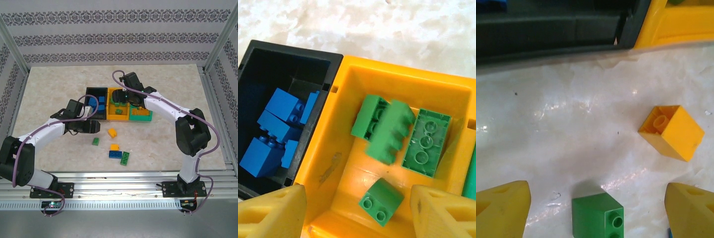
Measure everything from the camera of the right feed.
I need the width of the orange brick at (671, 133). I need it in inches. Number only.
1.9
How far away from the viewer does the green brick at (597, 216) sit (inches)? Number only.
5.5
Estimate depth: the orange brick at (671, 133). I need it in inches. Number only.
6.1
